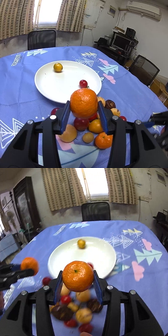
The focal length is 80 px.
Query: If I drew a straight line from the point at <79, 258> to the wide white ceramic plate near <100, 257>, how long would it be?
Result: Approx. 3.3 inches.
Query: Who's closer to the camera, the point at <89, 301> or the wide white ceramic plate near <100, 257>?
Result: The point at <89, 301>.
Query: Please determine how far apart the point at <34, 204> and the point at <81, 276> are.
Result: Approx. 70.1 inches.
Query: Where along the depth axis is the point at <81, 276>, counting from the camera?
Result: Approx. 3.8 inches.
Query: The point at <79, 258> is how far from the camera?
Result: Approx. 12.5 inches.
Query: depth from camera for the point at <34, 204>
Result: Approx. 46.6 inches.
